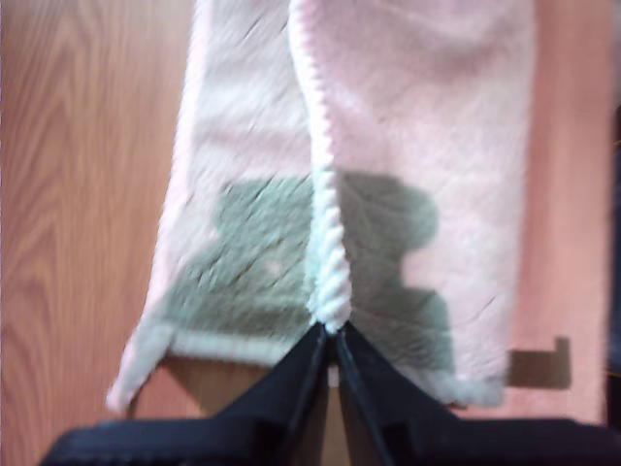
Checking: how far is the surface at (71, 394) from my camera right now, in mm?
224 millimeters
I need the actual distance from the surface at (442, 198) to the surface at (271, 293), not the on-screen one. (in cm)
8.8 centimeters
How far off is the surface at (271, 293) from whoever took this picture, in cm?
20.1 centimeters
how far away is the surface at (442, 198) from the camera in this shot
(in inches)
7.5 inches
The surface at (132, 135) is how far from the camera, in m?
0.235 meters
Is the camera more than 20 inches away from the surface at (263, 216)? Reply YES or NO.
NO
